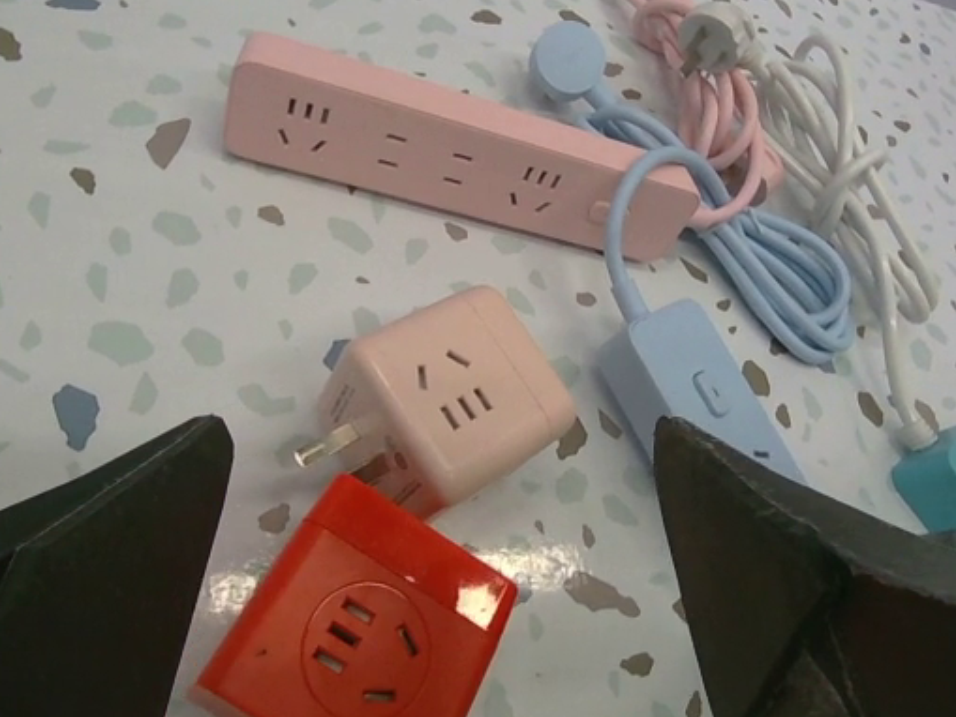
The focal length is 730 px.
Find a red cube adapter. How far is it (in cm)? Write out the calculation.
Position in the image: (361, 644)
Endpoints: (263, 580), (465, 713)
Apparent span = sqrt((465 - 263)^2 + (713 - 580)^2) = 242 px
True span: about 5.7 cm
Depth = focal length * true span / apparent span = 730 * 5.7 / 242 = 17.2 cm
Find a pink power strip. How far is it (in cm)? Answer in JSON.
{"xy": [320, 113], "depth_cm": 27.9}
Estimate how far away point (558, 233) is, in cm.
33.1
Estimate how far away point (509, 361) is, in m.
0.228
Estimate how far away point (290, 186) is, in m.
0.299
